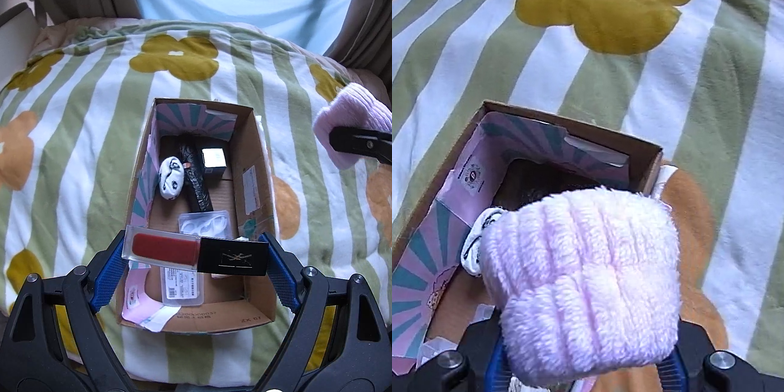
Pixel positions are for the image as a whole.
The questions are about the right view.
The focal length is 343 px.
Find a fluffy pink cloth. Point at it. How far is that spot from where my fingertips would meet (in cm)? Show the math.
Where the fingertips would meet: pixel (581, 291), depth ≈ 12.9 cm
Fluffy pink cloth: pixel (586, 286), depth ≈ 8.6 cm
Forward = object depth - fingertip depth = 8.6 - 12.9 = -4.3 cm
Right of the fingertips ≈ 0.1 cm
Down from the fingertips ≈ -1.3 cm
Total distance = √(forward² + right² + down²) = √((-4.3)² + 0.1² + (-1.3)²) = 4.5 cm
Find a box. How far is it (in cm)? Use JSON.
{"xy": [404, 251], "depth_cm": 25.4}
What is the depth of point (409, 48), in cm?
42.4
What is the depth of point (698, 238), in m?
0.304
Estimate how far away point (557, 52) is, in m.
0.387
